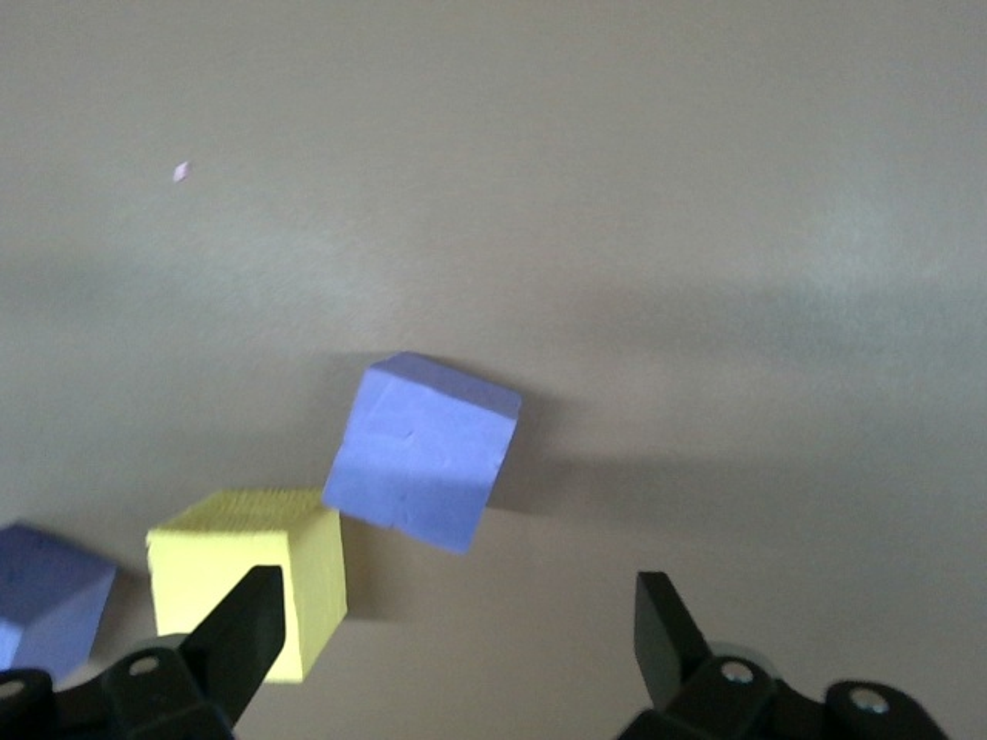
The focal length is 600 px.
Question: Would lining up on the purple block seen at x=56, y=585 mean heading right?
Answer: no

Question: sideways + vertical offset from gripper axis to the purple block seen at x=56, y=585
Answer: Move the gripper 7.8 in left and 1.8 in down.

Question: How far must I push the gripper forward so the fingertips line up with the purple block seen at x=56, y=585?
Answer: 4.3 in from the fingertips.

